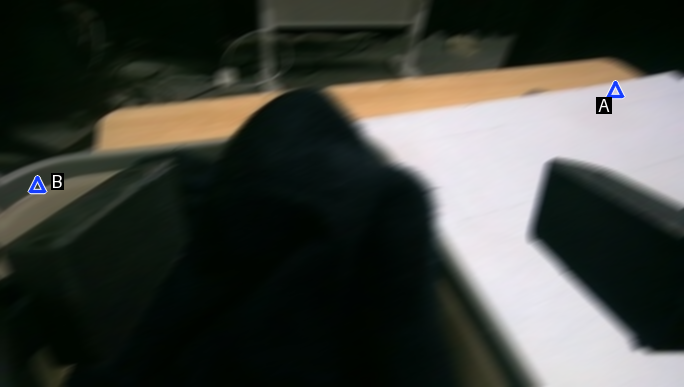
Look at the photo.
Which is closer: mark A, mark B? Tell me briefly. Should be mark B.
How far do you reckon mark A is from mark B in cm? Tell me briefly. It's about 65.6 cm.
